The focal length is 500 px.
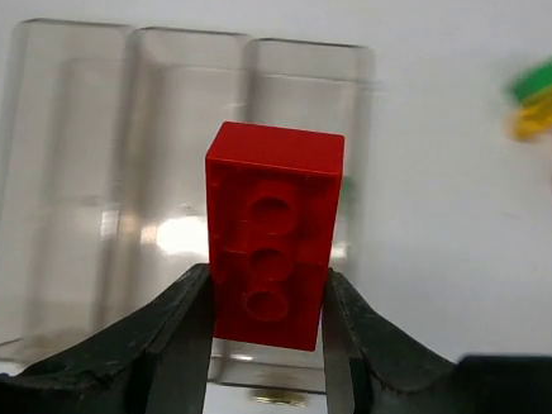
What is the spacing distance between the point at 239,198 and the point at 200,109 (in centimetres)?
28.0

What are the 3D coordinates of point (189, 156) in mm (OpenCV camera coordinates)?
(-66, -38, 382)

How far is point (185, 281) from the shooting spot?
130 mm

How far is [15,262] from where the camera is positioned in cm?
38.1

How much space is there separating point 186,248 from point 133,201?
0.055 meters

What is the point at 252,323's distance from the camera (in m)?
0.143

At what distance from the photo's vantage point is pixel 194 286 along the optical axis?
0.124 metres

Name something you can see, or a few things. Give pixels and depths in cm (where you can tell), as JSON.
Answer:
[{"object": "clear bins", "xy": [60, 132]}, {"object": "red brick", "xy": [271, 233], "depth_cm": 12.0}]

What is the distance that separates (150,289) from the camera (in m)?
0.371

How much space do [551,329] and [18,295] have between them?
1.305ft

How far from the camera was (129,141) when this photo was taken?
15.20 inches

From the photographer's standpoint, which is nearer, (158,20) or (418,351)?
(418,351)

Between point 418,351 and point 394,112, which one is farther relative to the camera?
point 394,112

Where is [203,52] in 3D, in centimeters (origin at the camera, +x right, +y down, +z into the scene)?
(-5.4, -11.6, 37.8)

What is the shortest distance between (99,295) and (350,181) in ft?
0.678

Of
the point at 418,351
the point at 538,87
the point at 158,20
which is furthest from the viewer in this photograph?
the point at 158,20

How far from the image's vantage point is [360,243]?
368 millimetres

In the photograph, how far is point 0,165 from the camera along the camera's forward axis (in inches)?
15.43
